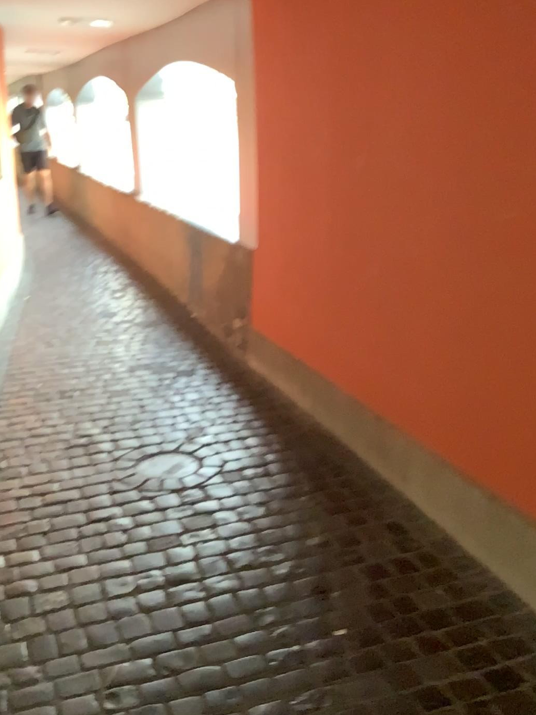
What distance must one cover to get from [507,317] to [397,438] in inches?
35.0

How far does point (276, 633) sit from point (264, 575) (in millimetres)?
288

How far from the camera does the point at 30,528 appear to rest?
286 centimetres

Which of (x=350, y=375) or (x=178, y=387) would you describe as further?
(x=178, y=387)

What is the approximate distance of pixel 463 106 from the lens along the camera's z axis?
251 centimetres

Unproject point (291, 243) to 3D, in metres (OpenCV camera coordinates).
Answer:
(0.11, -0.54, 3.96)

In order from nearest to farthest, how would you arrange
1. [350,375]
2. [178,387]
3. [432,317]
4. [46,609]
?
[46,609]
[432,317]
[350,375]
[178,387]

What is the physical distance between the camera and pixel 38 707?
206 cm

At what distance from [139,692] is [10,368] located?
268cm

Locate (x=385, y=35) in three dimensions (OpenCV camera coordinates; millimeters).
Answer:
(408, -1113, 2876)

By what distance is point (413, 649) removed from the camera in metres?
2.26

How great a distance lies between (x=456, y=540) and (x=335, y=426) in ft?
3.09

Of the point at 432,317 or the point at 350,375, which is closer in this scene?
the point at 432,317

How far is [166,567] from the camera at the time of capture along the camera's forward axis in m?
2.64

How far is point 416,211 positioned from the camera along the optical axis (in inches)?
112

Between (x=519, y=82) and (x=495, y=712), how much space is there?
5.29ft

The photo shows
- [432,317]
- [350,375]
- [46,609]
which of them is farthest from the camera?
[350,375]

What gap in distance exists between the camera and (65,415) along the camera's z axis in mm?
3834

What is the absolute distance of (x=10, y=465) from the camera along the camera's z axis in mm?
3328

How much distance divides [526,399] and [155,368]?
2481 mm

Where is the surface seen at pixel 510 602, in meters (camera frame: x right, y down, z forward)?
(0.70, 0.71, 2.47)

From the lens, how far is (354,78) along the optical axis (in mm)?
3128
